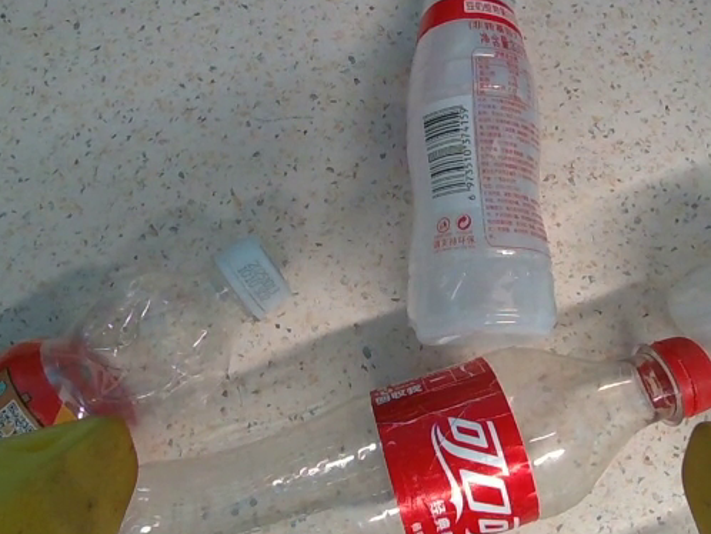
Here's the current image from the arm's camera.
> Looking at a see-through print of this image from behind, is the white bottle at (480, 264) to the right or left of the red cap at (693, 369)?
right
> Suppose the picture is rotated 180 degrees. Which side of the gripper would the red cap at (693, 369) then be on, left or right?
left
